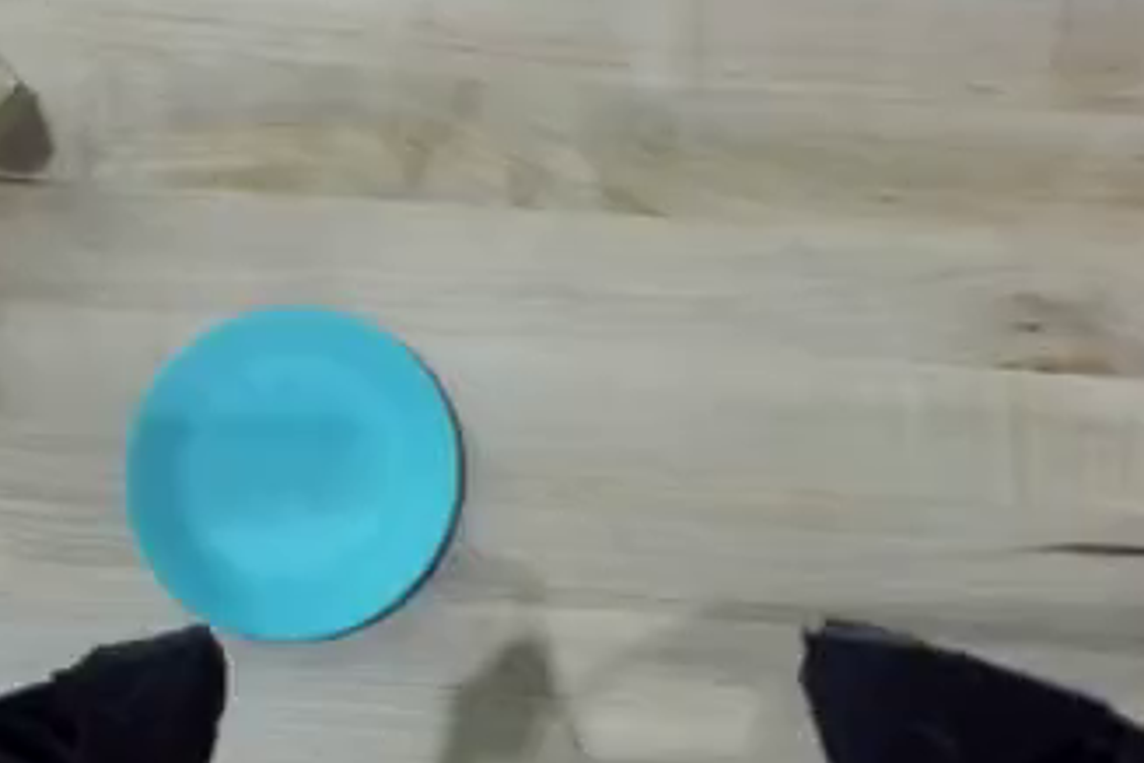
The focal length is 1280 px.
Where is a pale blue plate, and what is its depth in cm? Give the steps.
Pixel: (292, 460)
Edges: (127, 474), (460, 474)
Size in the image = 460 - 127 = 333 px
Physical size ~ 11.4 cm
Distance = focal length * physical size / size in the image = 1280 * 11.4 / 333 = 43.8 cm
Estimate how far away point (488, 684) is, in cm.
42.9
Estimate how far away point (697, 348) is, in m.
0.434
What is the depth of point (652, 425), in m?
0.433
